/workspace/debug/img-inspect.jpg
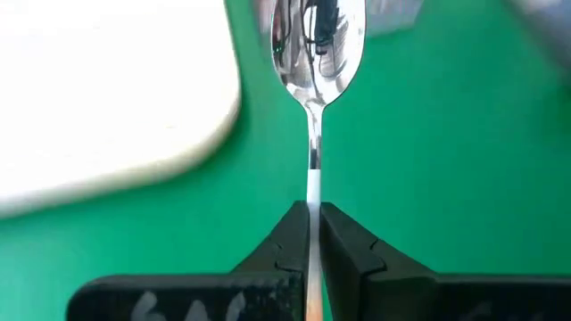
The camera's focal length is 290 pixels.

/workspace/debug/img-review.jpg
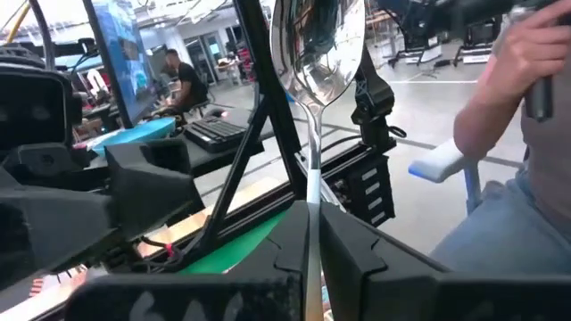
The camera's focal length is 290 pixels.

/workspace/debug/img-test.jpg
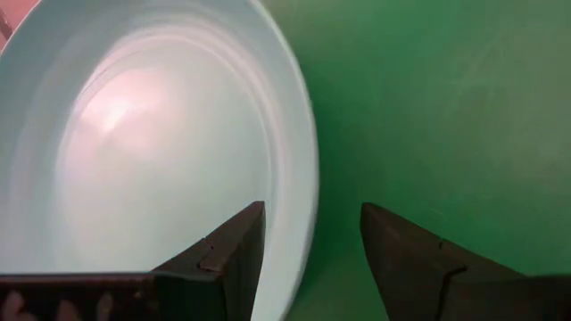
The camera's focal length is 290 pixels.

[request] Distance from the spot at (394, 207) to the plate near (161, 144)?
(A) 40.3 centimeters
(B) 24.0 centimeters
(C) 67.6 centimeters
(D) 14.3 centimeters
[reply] D
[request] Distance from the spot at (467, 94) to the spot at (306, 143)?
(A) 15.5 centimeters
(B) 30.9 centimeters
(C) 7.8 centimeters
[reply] C
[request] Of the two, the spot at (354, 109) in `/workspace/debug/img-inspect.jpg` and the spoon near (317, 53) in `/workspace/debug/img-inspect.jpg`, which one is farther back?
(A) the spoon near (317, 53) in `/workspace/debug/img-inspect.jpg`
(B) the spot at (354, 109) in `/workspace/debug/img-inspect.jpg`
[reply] B
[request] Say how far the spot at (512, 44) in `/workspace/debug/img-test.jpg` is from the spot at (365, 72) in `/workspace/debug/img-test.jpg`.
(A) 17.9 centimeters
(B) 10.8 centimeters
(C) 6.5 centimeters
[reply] C
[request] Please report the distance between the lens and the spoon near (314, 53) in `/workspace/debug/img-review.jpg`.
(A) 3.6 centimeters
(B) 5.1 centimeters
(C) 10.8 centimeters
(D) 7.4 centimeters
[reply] C
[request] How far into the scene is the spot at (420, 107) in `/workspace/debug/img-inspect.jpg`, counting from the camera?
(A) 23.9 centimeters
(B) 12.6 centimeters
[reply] A
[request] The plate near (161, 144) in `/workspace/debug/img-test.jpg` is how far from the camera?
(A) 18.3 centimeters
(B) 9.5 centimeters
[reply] A
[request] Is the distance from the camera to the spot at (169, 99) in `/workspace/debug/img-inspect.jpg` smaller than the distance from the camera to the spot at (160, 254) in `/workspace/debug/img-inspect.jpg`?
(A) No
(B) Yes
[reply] A
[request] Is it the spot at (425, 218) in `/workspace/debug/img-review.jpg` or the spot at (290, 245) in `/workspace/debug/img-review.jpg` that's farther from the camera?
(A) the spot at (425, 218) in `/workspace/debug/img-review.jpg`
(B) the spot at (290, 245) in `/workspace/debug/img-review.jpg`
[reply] A
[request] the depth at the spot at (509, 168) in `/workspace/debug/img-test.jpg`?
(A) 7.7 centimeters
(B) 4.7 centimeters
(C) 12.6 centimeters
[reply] C
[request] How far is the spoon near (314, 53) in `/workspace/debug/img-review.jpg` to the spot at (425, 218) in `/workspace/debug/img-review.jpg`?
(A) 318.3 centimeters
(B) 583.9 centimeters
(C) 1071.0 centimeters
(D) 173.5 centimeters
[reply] D
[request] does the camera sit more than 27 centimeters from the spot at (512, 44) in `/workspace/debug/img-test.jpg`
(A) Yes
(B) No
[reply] B
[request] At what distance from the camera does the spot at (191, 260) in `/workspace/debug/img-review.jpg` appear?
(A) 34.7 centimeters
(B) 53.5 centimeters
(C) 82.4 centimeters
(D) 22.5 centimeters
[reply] B
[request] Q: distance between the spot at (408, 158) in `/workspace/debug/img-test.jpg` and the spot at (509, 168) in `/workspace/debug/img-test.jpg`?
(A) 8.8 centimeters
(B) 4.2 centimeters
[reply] B
